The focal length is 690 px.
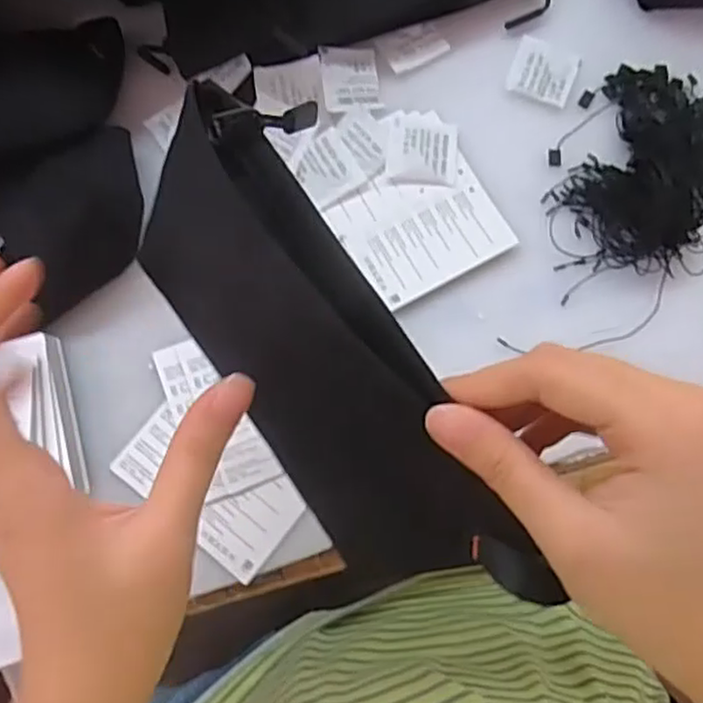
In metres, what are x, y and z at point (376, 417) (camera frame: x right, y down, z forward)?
(0.008, 0.022, 0.232)

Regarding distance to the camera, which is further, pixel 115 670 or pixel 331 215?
pixel 331 215

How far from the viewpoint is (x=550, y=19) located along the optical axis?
437mm

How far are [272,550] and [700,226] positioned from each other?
0.303 m

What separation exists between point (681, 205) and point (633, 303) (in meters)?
0.062

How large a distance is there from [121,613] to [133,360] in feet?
0.633

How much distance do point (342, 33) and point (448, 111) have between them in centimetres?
7.9

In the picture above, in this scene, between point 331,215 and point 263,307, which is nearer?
point 263,307

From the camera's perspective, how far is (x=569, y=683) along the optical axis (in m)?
0.360

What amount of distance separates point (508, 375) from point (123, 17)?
1.162ft

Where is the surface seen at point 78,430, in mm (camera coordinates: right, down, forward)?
(-152, 44, 379)

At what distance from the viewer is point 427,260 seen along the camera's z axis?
40.5cm

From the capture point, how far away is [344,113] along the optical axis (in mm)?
415

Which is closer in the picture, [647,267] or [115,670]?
[115,670]

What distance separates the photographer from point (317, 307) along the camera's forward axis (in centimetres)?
22.1

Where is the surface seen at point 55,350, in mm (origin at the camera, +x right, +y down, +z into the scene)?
(-164, -1, 379)

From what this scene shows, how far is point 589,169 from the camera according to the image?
16.49 inches

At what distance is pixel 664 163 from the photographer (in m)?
0.394

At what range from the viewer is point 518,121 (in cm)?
42.5

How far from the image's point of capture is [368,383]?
0.750ft

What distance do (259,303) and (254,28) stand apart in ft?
0.743
